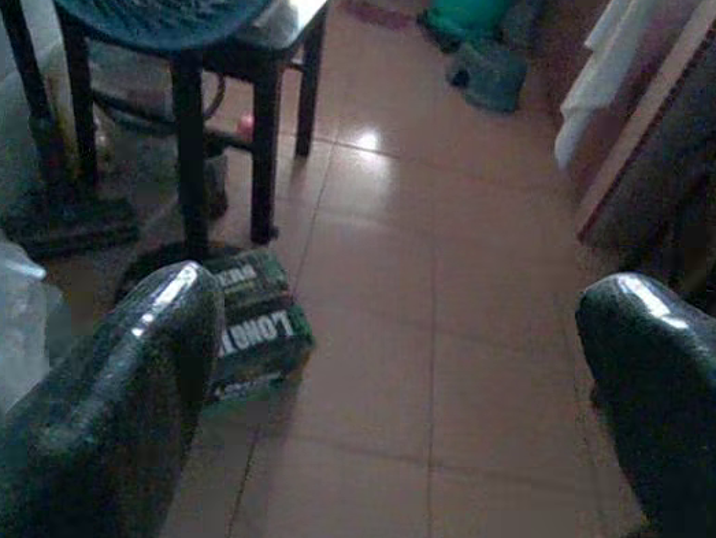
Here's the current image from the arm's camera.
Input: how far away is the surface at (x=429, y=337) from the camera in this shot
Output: 97.5 cm
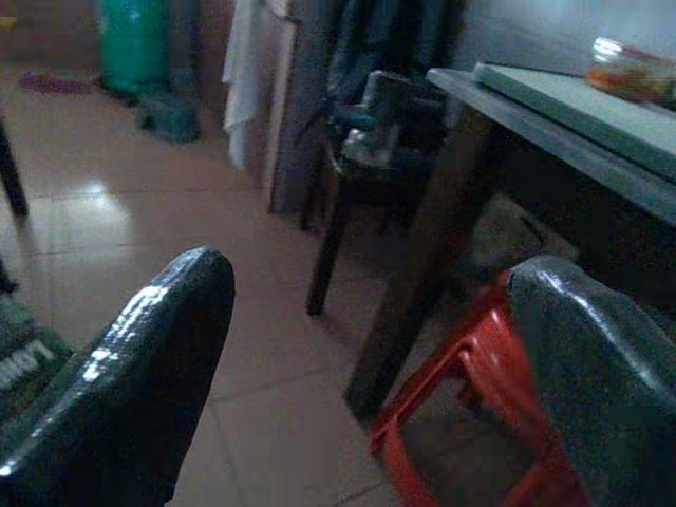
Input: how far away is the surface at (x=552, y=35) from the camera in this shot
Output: 84.6 cm
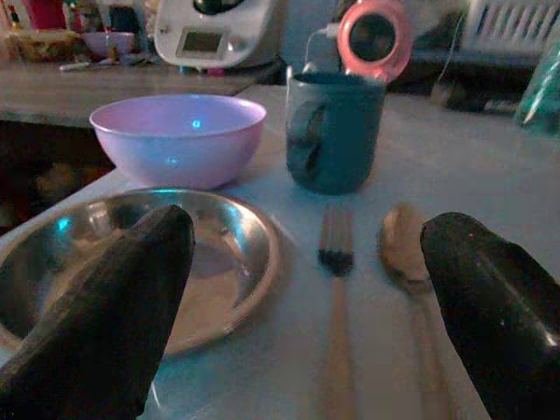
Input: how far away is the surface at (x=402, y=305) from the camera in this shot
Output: 18.6 cm
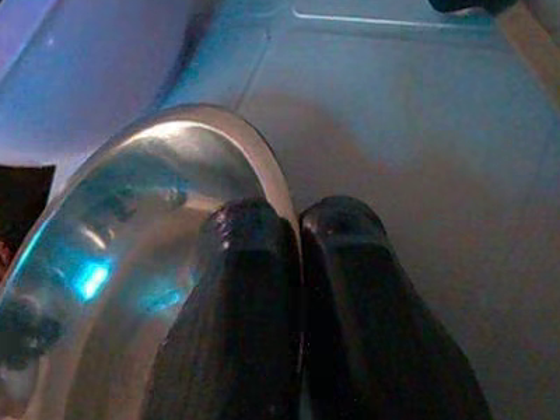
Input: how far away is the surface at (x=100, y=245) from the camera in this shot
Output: 18.5 cm
